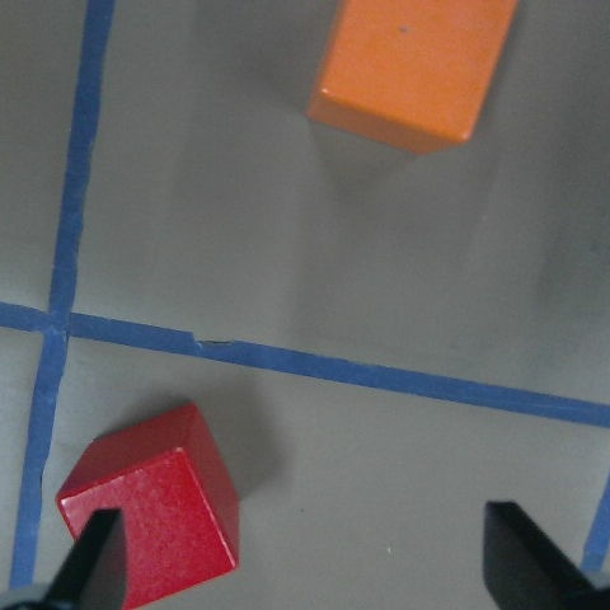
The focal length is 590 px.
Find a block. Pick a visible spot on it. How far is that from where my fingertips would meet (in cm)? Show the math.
Where the fingertips would meet: at (300, 517), depth ≈ 16.0 cm
Block: at (408, 64), depth ≈ 17.8 cm
Forward = object depth - fingertip depth = 17.8 - 16.0 = 1.8 cm
Right of the fingertips ≈ 3.4 cm
Down from the fingertips ≈ -13.0 cm
Total distance = √(forward² + right² + down²) = √(1.8² + 3.4² + (-13.0)²) = 13.6 cm
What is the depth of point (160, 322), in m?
0.239
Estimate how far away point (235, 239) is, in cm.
23.4
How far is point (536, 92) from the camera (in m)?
0.228
